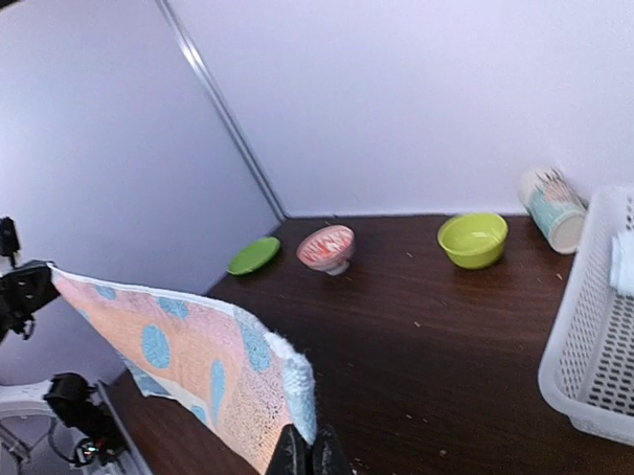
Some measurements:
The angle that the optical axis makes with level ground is 25 degrees.
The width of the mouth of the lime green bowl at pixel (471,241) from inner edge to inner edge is 101 mm.
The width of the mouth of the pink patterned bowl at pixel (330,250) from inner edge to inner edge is 101 mm.
